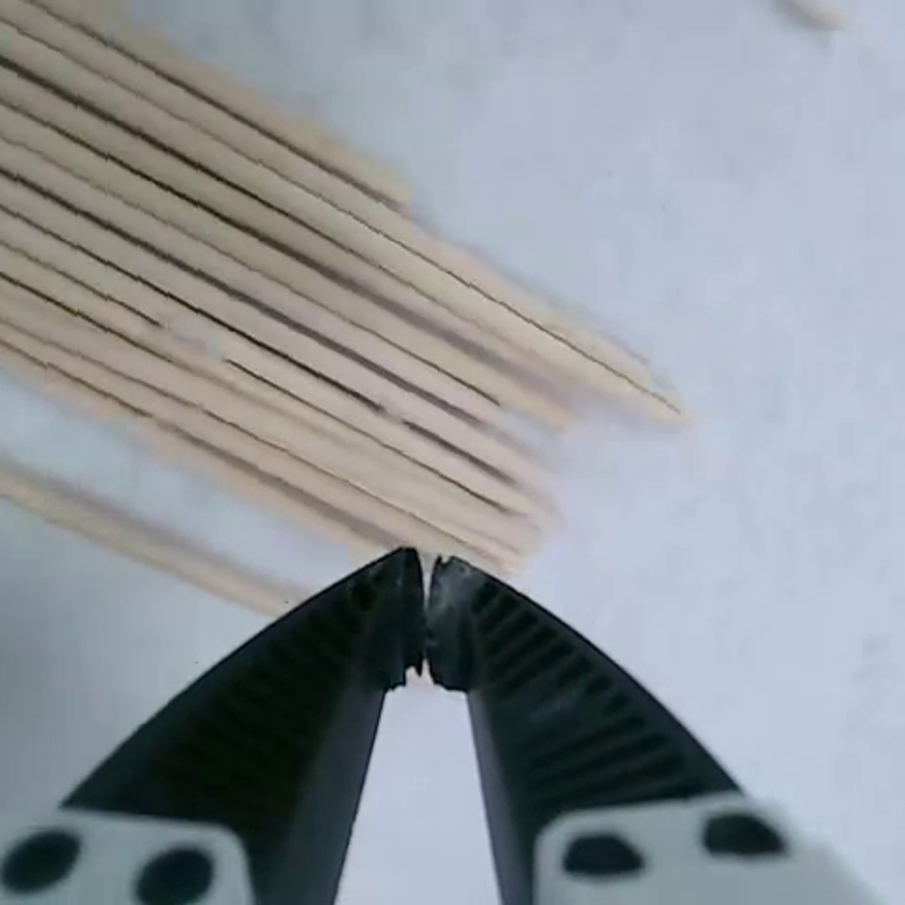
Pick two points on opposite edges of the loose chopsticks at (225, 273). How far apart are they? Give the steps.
True size ≈ 6.9 cm
Edge pixels: (153, 422), (299, 122)
Size in the image = √((299 - 153)² + (422 - 122)²) = 334 px
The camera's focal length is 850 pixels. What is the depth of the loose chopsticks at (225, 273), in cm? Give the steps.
Depth = focal length · true size / size in the image = 850 · 6.9 / 334 = 17.6 cm
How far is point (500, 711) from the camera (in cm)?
9.8
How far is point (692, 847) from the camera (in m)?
0.08
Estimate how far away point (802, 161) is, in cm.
18.6
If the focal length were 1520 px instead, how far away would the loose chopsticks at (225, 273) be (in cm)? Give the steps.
Depth = focal length · true size / size in the image = 1520 · 6.9 / 334 = 31.4 cm
